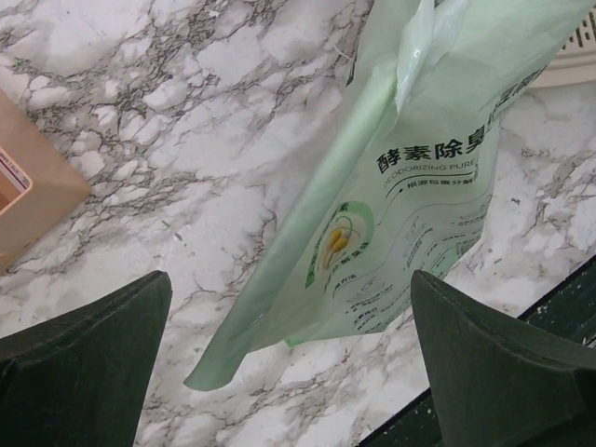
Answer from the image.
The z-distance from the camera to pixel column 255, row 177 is 0.369m.
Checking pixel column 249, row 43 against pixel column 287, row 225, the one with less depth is pixel column 287, row 225.
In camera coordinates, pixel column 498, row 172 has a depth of 0.379m.
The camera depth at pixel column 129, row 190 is 0.365m.
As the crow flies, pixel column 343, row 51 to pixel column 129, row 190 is 0.230m.
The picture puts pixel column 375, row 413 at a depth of 0.383m.
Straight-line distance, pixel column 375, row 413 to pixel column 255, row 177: 0.252m.
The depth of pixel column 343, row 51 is 0.368m.
